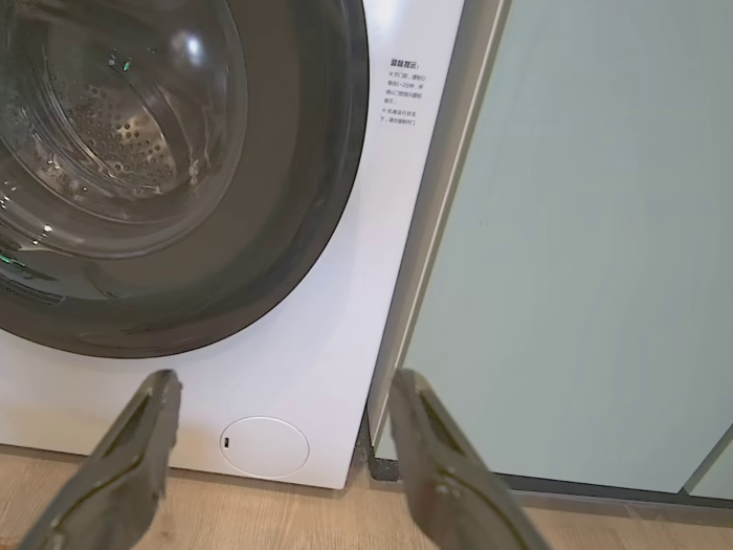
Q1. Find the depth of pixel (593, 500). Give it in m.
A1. ~0.800 metres

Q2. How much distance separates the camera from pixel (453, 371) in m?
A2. ~0.605 metres

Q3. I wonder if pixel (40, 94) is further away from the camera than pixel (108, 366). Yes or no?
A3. No

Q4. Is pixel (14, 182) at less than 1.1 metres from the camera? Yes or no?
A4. Yes

